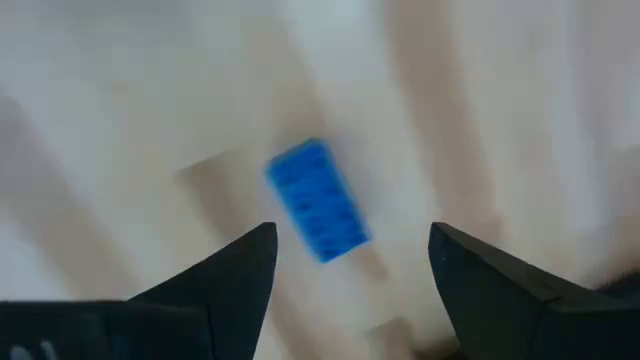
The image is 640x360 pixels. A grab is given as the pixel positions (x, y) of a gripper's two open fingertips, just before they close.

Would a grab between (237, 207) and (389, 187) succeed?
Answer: Yes

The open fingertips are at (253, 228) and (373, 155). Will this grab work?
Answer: Yes

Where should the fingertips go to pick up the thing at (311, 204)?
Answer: [[274, 218], [357, 174]]

